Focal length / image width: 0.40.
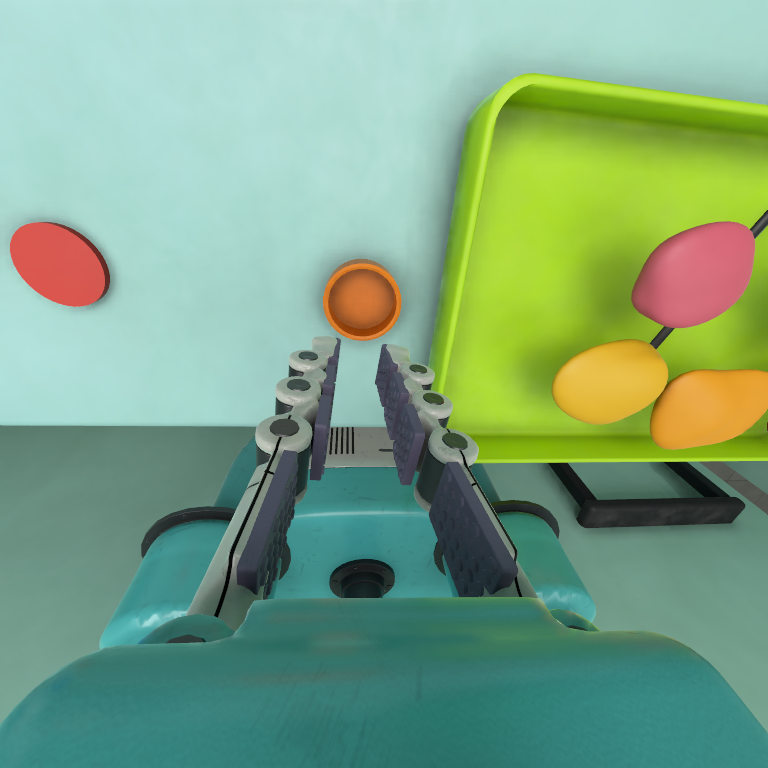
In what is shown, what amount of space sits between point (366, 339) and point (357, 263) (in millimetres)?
78

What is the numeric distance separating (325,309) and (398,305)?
75 mm

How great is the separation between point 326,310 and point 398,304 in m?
0.074

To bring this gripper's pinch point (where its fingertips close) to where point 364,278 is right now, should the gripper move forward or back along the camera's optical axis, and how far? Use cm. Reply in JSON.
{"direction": "forward", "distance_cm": 20.0}

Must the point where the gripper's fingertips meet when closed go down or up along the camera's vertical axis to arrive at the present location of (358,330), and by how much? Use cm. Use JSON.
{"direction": "up", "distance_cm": 5.8}

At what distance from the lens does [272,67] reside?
26.4cm

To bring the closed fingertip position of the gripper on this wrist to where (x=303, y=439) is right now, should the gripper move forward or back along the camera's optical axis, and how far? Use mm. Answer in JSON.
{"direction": "back", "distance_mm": 61}

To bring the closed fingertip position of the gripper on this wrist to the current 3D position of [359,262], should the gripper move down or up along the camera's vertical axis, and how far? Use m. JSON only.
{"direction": "up", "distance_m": 0.116}

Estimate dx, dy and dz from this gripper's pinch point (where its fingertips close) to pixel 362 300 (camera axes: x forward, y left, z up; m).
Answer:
(0.211, 0.013, 0.088)

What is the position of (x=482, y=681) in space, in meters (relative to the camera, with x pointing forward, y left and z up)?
(0.036, -0.011, -0.032)

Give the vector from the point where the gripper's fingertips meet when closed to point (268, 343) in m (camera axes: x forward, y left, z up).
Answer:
(0.229, 0.121, 0.044)

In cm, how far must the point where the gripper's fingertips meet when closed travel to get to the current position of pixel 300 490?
6.4

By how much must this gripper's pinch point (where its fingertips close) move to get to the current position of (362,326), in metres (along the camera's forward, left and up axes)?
(0.226, 0.013, 0.063)

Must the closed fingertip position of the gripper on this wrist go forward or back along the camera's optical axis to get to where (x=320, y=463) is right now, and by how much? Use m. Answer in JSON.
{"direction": "back", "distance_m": 0.047}

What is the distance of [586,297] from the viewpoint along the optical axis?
377 millimetres

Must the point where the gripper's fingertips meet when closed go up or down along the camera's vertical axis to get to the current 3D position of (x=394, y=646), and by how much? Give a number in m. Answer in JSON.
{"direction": "down", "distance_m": 0.033}

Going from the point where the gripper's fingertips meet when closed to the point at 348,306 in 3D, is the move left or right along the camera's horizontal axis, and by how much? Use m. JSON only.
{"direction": "left", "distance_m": 0.028}

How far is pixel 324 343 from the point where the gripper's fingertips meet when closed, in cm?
2.2

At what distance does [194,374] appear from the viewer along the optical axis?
15.30 inches

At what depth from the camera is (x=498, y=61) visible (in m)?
0.275
